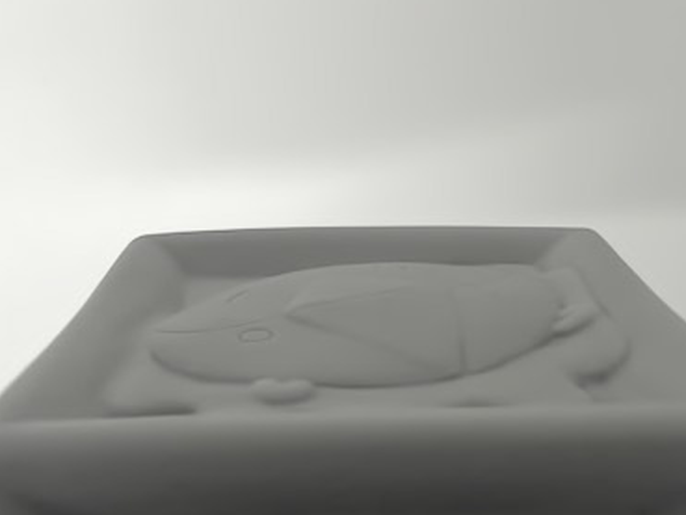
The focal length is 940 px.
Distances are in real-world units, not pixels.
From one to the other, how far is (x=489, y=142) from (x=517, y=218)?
2.1 centimetres

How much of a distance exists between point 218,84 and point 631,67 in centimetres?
10.0

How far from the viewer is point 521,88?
0.229 metres

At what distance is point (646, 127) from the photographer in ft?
0.753

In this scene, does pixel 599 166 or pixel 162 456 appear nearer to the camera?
pixel 162 456

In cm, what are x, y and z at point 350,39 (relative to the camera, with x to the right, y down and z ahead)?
(0.2, -5.2, 22.8)

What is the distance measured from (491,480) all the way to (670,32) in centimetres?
18.3

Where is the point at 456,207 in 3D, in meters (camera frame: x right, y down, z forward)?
(0.029, -0.013, 0.237)

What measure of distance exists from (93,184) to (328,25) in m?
0.071

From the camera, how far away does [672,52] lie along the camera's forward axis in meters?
0.225

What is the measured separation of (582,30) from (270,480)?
7.21 inches

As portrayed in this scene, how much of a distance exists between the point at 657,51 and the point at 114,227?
5.54 inches

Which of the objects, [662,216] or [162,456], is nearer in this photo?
[162,456]

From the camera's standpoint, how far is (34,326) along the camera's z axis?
250 millimetres

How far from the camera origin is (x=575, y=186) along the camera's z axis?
0.234 m

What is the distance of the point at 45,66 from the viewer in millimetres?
234

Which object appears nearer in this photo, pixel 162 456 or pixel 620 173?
pixel 162 456

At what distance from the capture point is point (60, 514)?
0.225ft

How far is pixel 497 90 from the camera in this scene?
0.752 ft

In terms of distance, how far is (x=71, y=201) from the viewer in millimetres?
242

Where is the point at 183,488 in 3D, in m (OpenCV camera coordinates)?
(-0.011, 0.017, 0.068)
